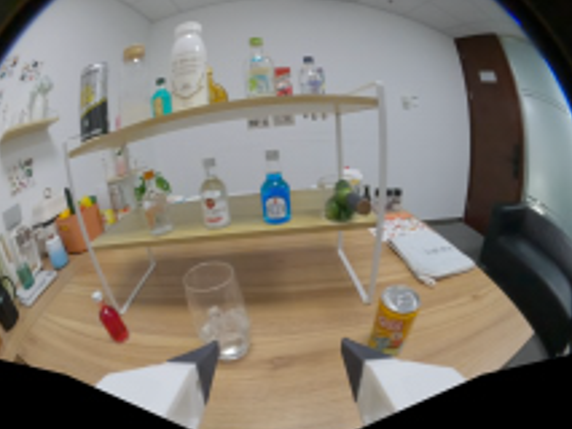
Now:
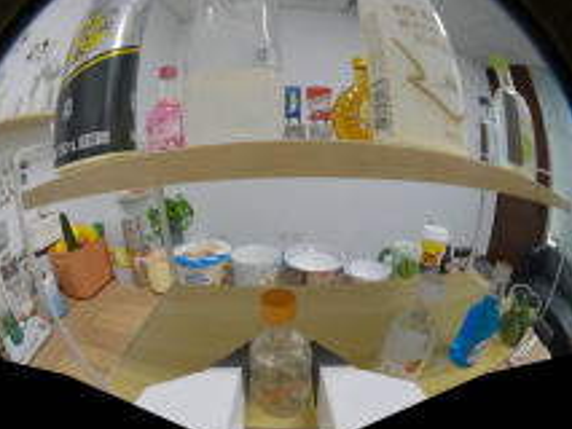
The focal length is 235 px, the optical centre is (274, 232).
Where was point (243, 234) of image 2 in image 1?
hidden
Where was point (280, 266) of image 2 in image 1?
hidden
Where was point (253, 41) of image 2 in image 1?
[133, 97]
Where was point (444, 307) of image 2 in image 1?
hidden
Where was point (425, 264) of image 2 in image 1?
hidden
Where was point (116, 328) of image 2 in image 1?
[104, 261]
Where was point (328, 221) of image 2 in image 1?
[295, 186]
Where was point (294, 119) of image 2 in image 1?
hidden
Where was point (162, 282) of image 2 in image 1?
hidden
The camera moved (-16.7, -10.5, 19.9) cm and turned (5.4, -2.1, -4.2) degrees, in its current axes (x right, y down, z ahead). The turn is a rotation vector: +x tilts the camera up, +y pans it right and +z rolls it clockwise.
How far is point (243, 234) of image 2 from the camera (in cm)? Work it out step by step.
Match in image 1: hidden, so can't triangulate
Depth by eye ≈ 200.9 cm
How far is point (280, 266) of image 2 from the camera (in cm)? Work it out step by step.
Match in image 1: hidden, so can't triangulate
Depth by eye ≈ 54.0 cm
